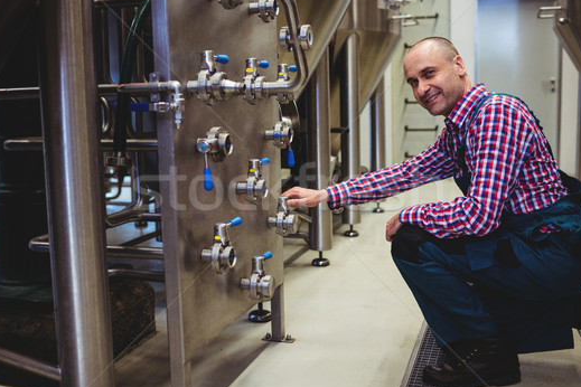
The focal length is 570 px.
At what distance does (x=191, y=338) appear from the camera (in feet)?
4.27

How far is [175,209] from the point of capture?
3.98 feet

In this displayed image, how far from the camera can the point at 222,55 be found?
1.35 metres

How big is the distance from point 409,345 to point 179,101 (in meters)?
1.09

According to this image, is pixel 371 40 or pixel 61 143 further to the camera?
pixel 371 40

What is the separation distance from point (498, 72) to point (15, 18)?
5920 mm

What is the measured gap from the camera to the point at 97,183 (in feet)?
3.76

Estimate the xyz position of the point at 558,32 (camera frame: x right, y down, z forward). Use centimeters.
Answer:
(170, -102, 365)

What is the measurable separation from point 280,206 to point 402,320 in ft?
2.26

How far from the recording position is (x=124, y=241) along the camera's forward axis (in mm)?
3311

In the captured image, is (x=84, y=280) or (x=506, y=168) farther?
(x=506, y=168)

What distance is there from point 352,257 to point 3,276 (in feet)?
5.35

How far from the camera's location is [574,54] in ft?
11.1

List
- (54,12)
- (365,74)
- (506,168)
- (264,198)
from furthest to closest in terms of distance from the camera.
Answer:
(365,74) > (264,198) > (506,168) > (54,12)

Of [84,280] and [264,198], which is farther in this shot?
[264,198]

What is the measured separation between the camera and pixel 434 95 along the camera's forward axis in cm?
159

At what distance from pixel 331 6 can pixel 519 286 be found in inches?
57.7

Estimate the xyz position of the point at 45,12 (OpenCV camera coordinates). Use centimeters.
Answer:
(-46, -34, 107)

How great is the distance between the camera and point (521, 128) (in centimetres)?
140

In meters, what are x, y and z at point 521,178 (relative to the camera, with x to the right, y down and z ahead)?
(0.60, -0.04, 1.49)

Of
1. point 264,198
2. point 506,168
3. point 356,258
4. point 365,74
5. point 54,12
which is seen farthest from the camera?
point 365,74

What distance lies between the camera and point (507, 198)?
1.48 meters

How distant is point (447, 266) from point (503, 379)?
0.34 metres
